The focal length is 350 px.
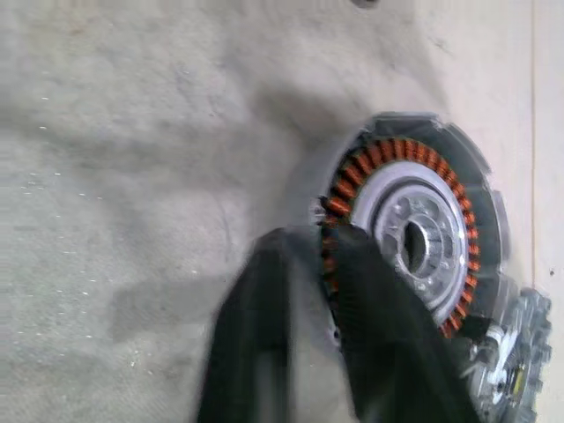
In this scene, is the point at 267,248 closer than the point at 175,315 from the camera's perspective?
Yes

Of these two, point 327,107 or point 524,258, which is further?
point 524,258

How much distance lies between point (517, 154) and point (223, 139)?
0.208 m

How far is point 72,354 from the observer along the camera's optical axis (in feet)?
0.307

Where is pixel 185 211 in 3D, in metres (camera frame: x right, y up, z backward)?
(-0.029, 0.000, -0.110)

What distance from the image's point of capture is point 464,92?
0.198 m

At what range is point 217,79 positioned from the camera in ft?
0.386

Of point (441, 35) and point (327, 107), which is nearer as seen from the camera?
point (327, 107)

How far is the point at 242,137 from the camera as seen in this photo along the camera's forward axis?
0.399 feet

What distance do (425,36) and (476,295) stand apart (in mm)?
132

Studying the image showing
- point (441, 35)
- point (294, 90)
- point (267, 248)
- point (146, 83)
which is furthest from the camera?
point (441, 35)

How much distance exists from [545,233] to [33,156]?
0.294 m

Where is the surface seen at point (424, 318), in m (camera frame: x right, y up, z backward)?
(0.027, -0.020, -0.065)

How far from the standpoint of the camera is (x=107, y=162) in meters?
0.100

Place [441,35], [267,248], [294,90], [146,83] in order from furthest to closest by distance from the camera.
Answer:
[441,35]
[294,90]
[146,83]
[267,248]

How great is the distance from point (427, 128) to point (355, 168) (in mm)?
49

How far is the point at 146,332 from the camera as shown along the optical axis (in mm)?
103

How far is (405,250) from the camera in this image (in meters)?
0.123

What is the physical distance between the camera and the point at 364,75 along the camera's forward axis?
155 mm

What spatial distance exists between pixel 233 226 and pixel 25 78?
7.1cm

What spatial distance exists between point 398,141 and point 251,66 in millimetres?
59

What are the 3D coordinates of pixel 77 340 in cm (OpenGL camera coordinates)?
(-5.5, -3.5, -9.4)

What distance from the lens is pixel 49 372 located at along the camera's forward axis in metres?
0.091
